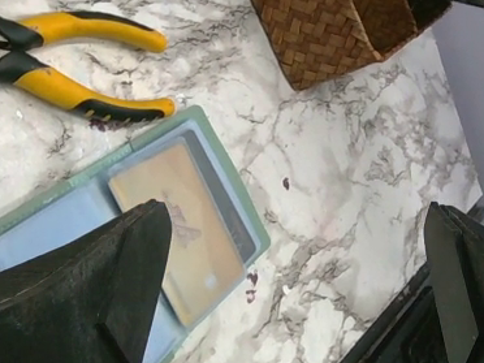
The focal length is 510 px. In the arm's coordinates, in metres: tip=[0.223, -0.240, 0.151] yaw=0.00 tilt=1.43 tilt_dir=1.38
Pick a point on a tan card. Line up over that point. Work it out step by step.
Tan card: pixel (203, 269)
Spot straight below the gripper: (49, 279)
Error right in the image ≈ 0.075 m
Error up in the image ≈ 0.018 m
Image right, in the arm's axes = (cos(yaw), sin(yaw)) = (cos(0.00), sin(0.00)) = (1.000, 0.000)
Image up, in the arm's axes = (-sin(yaw), cos(yaw)) = (0.000, 1.000)
Move = error right × image right + error up × image up = 0.075 × (1.000, 0.000) + 0.018 × (0.000, 1.000) = (0.075, 0.018) m
Target = tip + move = (0.223, -0.240) + (0.075, 0.018) = (0.298, -0.222) m
Length of the move = √(0.075² + 0.018²) = 0.077 m
Lined up before the move (within 0.02 m)? 0.077 ≥ 0.02, so no
